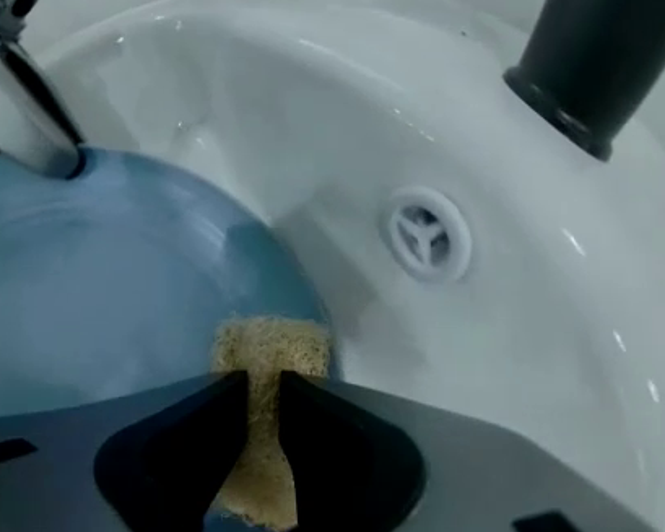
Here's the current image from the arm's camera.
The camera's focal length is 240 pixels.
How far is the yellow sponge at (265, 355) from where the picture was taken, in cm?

11.7

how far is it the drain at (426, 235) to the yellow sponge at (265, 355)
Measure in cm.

9.2

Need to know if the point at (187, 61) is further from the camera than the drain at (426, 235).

Yes.

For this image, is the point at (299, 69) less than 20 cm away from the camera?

Yes.

